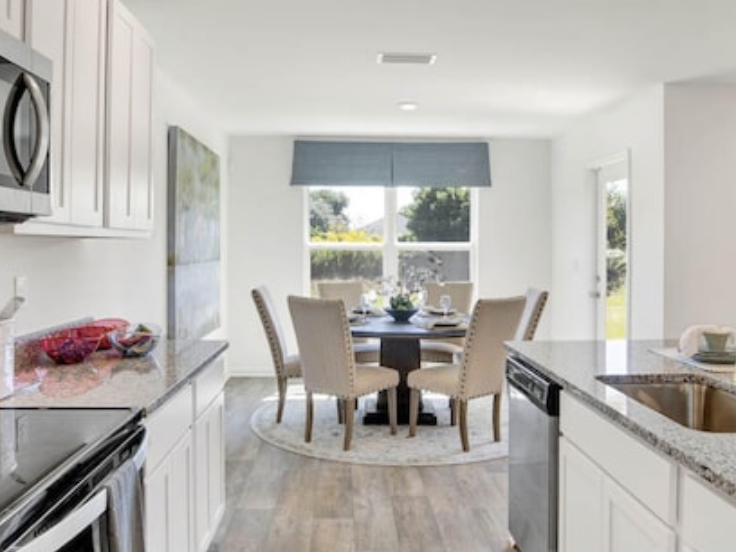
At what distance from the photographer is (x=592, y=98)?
15.5ft

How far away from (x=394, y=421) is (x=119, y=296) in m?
2.00

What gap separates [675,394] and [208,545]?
184 centimetres

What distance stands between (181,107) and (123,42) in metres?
2.23

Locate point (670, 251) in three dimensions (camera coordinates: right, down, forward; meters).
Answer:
(1.98, -0.16, 4.32)

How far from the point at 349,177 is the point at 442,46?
2939 millimetres

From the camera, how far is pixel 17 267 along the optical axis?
2.29 m

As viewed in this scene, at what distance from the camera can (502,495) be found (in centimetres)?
348

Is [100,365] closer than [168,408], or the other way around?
[168,408]

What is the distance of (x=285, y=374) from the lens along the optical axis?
4.61 meters

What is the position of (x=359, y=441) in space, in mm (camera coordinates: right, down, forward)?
(-53, 1071, 4339)

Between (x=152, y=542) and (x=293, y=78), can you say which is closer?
(x=152, y=542)

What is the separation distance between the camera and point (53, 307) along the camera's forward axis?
102 inches

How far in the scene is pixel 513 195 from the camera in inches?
258

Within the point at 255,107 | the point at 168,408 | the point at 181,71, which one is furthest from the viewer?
the point at 255,107

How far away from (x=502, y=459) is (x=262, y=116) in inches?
128

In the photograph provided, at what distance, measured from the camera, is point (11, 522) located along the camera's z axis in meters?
1.07

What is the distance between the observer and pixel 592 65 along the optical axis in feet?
12.6

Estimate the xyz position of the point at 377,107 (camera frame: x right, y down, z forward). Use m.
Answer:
(0.08, -1.30, 4.99)

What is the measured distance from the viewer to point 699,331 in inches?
98.1

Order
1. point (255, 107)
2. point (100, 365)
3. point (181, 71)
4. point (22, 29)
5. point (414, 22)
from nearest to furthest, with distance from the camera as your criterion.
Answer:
point (22, 29)
point (100, 365)
point (414, 22)
point (181, 71)
point (255, 107)

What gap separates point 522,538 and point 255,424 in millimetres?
2457

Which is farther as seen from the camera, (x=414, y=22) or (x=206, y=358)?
(x=414, y=22)
